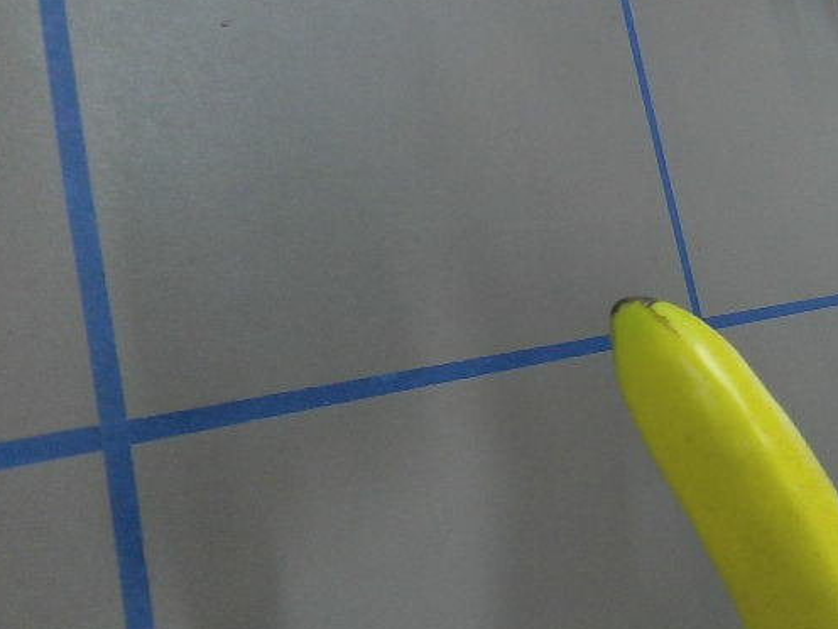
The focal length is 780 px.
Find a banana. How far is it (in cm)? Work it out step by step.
Location: (774, 475)
Opposite edges: (695, 525), (818, 464)
Apparent span = sqrt((818 - 695)**2 + (525 - 464)**2) = 137 px
True span ~ 3.7 cm
Depth = focal length * true span / apparent span = 780 * 3.7 / 137 = 21.1 cm
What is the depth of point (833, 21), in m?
0.86
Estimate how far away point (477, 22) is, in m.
0.50
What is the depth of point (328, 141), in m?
0.41
